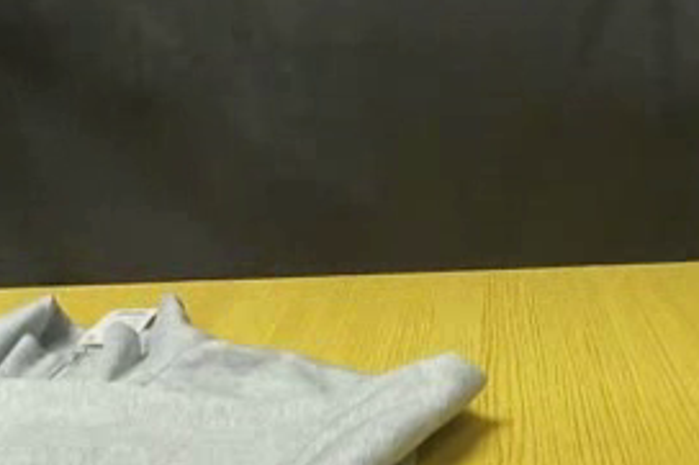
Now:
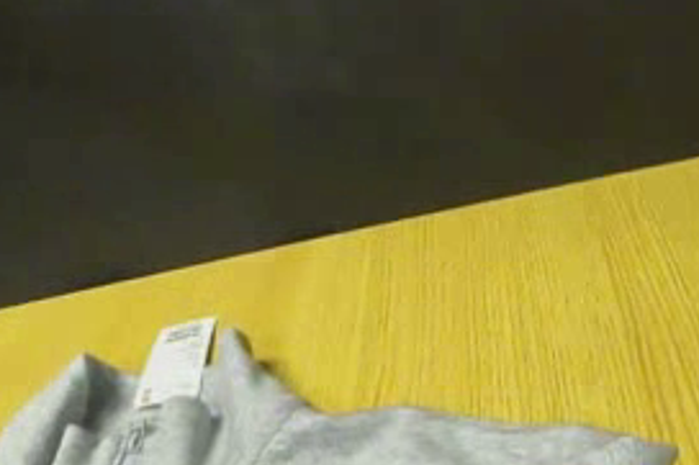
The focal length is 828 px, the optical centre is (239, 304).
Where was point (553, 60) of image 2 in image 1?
[476, 159]
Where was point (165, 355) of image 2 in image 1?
[112, 322]
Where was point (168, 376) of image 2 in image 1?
[112, 329]
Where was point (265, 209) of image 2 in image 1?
[216, 242]
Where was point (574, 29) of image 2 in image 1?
[498, 136]
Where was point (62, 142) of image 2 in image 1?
[71, 152]
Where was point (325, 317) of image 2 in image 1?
[238, 321]
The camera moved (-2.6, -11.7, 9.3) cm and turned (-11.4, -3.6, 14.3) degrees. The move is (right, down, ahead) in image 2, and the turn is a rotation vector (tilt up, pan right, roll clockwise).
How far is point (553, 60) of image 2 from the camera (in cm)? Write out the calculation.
In image 1: (476, 159)
Lens distortion: too large to triangulate
Depth by eye ≈ 46.1 cm
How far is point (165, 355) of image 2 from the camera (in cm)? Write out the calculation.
In image 1: (112, 322)
Lens distortion: too large to triangulate
Depth by eye ≈ 50.8 cm
